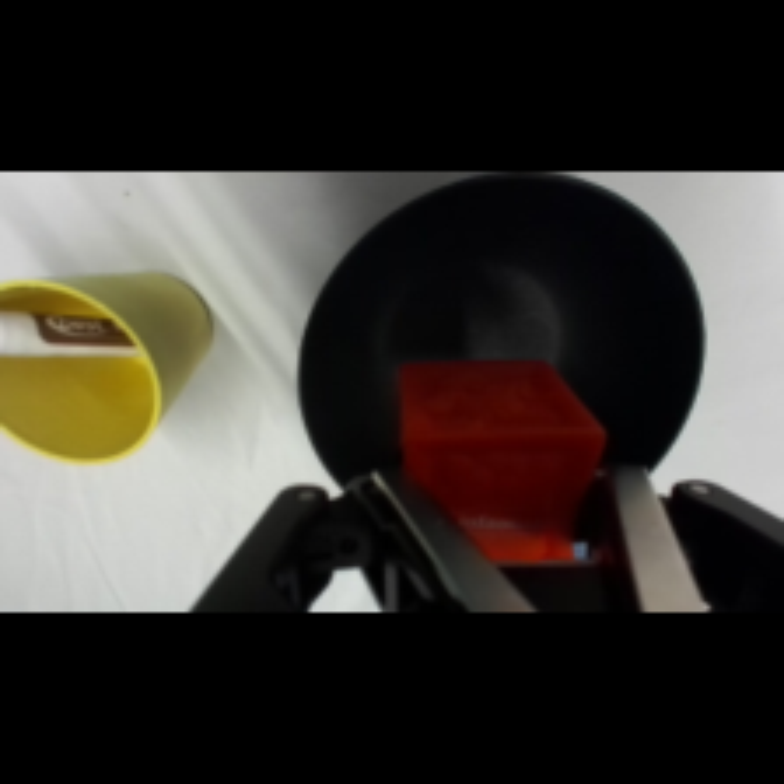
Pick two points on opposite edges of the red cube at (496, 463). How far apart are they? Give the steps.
Real size: about 5.1 cm
Opposite edges: (404, 463), (596, 463)
Size in pixels = 596 - 404 = 192 px
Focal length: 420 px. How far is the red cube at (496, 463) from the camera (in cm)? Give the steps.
Depth = focal length * real size / size in pixels = 420 * 5.1 / 192 = 11.2 cm
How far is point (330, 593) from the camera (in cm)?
32.5
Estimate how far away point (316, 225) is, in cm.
22.1
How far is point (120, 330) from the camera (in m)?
0.217
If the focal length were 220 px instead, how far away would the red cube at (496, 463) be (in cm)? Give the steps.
Depth = focal length * real size / size in pixels = 220 * 5.1 / 192 = 5.8 cm
